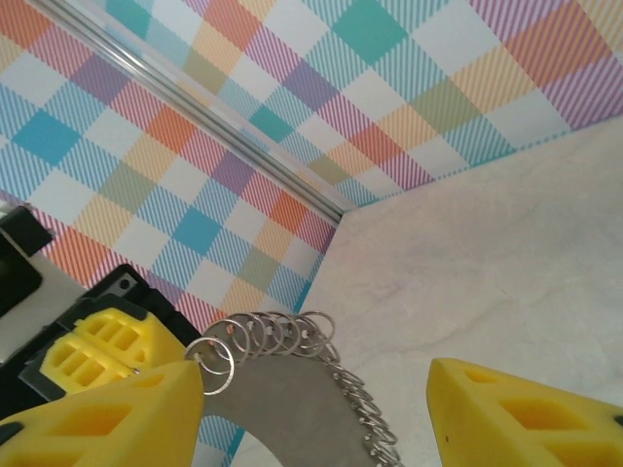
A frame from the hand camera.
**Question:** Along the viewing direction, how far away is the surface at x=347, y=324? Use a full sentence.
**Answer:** The estimated depth of the surface at x=347, y=324 from the camera is 722mm.

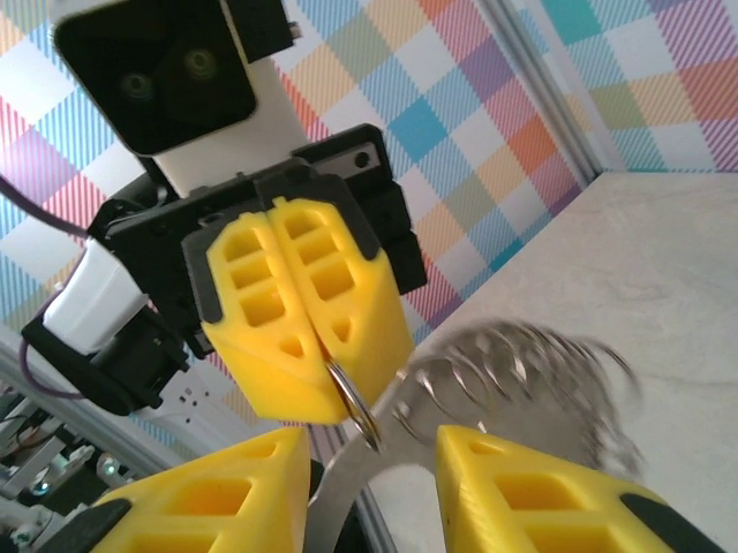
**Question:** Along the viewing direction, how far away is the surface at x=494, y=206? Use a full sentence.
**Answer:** The estimated depth of the surface at x=494, y=206 from the camera is 909mm.

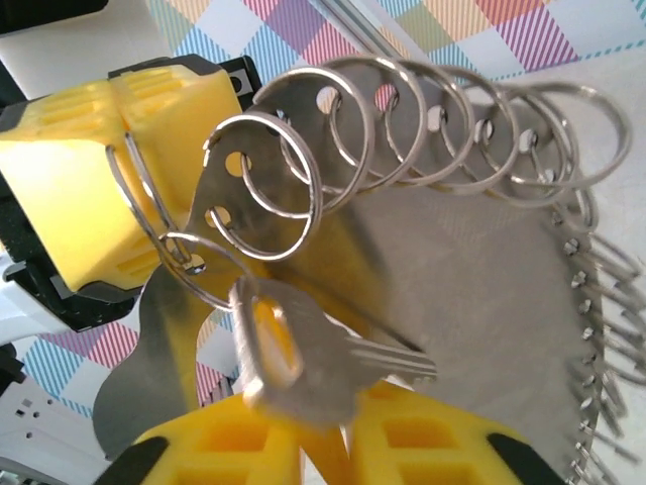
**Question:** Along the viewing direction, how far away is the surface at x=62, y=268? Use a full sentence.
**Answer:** The estimated depth of the surface at x=62, y=268 from the camera is 78mm.

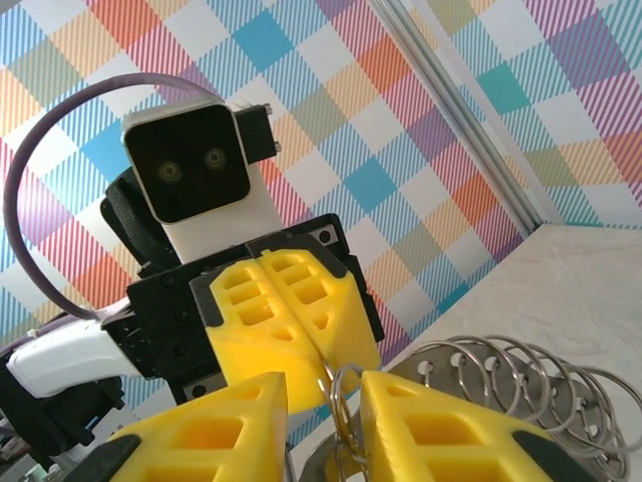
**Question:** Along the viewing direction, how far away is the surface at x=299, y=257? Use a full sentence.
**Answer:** The estimated depth of the surface at x=299, y=257 from the camera is 148mm.

